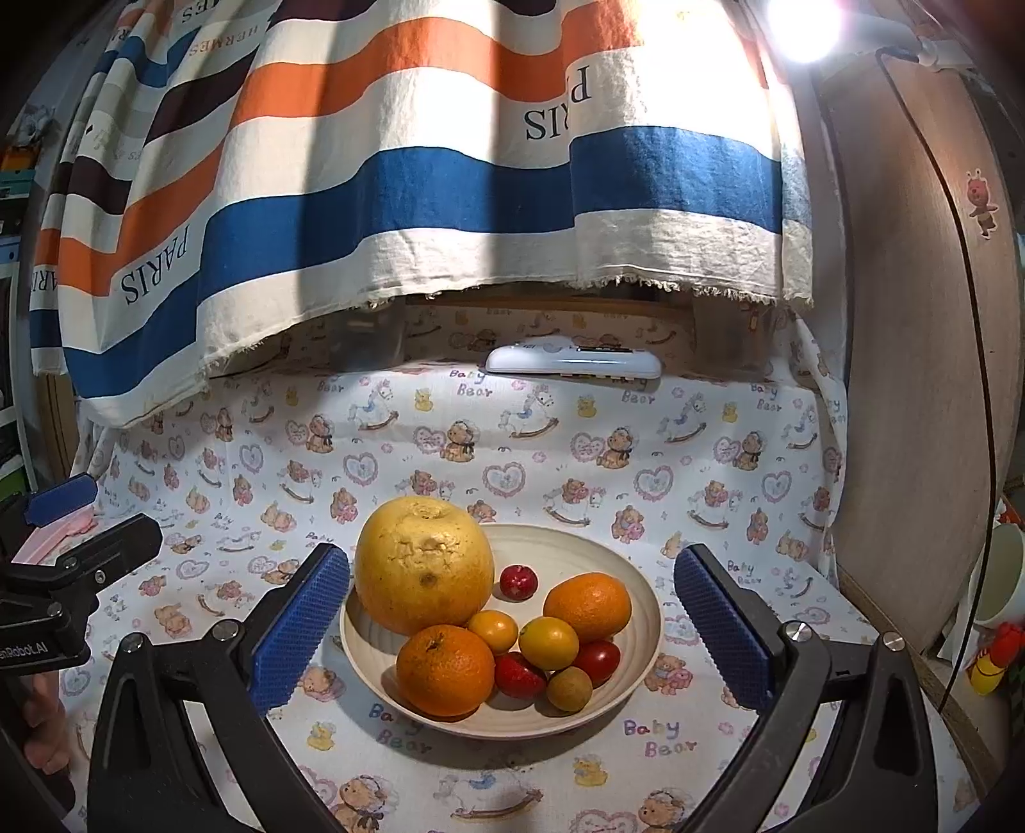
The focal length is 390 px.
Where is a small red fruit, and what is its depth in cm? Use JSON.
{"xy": [517, 678], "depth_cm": 16.6}
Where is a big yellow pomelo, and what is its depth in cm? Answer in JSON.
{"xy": [425, 565], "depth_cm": 19.4}
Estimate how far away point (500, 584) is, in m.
0.270
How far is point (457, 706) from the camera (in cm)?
14.9
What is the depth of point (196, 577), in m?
0.238
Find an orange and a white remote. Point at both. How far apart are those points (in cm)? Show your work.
Orange: at (442, 666), depth ≈ 15.5 cm
White remote: at (549, 354), depth ≈ 30.5 cm
Offset in the image plane ≈ 18.0 cm
Depth offset = 30.5 − 15.5 = 15.0 cm
Distance = √(offset in the image plane² + depth offset²) = √(18.0² + 15.0²) = 23.4 cm
